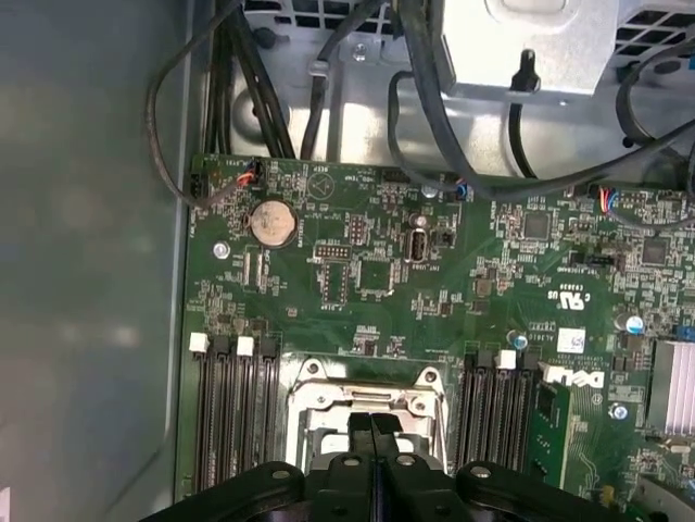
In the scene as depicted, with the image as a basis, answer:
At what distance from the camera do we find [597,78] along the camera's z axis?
11.9cm

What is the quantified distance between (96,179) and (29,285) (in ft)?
0.132

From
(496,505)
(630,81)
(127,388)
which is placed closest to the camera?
(496,505)

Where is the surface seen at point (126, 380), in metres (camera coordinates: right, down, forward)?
(-0.082, 0.042, 0.159)

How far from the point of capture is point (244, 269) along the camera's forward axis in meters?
0.204

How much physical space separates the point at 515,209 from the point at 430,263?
1.89 inches

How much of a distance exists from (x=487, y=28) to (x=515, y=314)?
0.435 feet

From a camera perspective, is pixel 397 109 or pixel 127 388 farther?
pixel 397 109

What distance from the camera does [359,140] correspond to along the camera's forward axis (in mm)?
216

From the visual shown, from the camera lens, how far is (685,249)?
206 millimetres

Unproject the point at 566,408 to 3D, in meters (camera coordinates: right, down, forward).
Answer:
(0.091, 0.058, 0.176)

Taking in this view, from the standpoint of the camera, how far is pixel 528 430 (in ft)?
0.669

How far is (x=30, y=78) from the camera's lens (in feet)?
0.329

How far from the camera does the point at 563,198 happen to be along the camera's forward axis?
0.204 m

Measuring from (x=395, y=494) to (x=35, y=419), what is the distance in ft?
0.307

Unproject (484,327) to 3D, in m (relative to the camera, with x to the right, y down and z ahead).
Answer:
(0.067, 0.029, 0.207)

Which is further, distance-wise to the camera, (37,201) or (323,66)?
(323,66)

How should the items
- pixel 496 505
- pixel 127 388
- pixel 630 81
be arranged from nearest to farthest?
pixel 496 505 → pixel 127 388 → pixel 630 81

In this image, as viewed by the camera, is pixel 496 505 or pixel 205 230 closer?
pixel 496 505

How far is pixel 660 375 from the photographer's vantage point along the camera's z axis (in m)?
0.202

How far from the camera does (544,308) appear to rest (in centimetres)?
20.7

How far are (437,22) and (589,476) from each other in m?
0.218

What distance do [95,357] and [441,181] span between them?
15.8 cm
